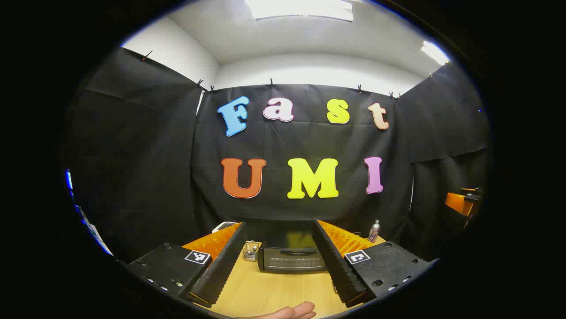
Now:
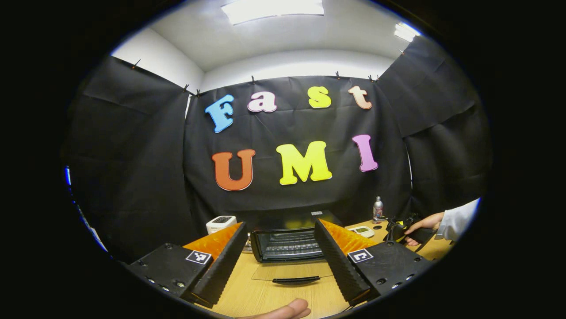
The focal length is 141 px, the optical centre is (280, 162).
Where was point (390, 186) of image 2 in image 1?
[390, 208]
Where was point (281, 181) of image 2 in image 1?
[289, 195]
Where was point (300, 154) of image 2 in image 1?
[311, 170]
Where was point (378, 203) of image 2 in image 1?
[376, 225]
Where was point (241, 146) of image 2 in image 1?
[252, 154]
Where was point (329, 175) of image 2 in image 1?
[335, 194]
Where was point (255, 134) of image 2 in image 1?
[268, 144]
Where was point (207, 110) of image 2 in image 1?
[219, 110]
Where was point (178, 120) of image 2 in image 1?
[188, 118]
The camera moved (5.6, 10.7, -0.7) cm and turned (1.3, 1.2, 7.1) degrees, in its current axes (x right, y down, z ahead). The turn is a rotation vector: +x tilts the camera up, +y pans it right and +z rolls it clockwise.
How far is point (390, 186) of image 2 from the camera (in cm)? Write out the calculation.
Same point in image 1: (390, 208)
Lens distortion: too large to triangulate
Estimated depth: about 75.1 cm
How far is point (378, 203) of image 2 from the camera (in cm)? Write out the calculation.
Same point in image 1: (376, 225)
Lens distortion: too large to triangulate
Estimated depth: about 57.9 cm
